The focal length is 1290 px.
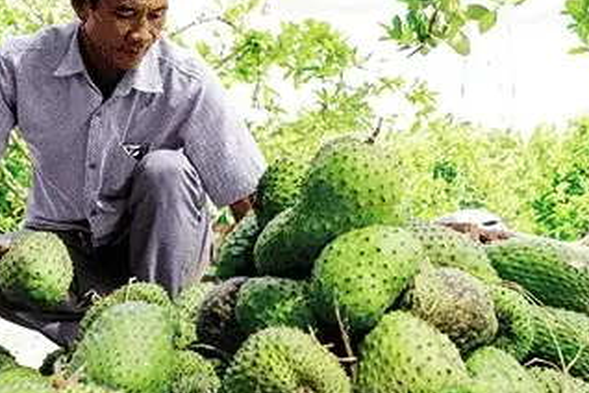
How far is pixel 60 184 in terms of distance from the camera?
14.1 ft

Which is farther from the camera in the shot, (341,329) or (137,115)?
(137,115)

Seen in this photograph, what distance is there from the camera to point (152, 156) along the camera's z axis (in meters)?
4.06

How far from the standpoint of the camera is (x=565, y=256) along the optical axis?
2793 mm

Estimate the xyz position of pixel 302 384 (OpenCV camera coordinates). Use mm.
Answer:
(12, 290, 2022)

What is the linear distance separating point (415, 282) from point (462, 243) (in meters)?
0.32

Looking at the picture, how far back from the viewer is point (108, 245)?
426 centimetres

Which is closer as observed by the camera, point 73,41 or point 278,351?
point 278,351

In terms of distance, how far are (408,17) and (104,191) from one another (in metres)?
1.48

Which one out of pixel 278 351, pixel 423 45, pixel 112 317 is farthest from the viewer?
pixel 423 45

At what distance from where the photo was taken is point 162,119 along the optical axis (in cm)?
425

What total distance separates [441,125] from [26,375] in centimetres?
683

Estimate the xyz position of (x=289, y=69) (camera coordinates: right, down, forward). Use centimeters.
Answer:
(-3, -79, 799)

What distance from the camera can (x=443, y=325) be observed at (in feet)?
7.32

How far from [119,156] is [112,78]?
0.85ft

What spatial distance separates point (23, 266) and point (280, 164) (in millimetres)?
861

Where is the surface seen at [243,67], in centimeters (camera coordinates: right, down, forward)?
(-32, -80, 800)

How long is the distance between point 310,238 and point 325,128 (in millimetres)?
5812

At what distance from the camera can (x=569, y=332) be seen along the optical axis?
98.2 inches

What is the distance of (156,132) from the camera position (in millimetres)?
4271

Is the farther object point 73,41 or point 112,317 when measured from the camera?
point 73,41

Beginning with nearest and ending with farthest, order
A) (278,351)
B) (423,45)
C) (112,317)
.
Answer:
(278,351), (112,317), (423,45)

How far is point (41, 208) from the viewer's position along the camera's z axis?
4330mm
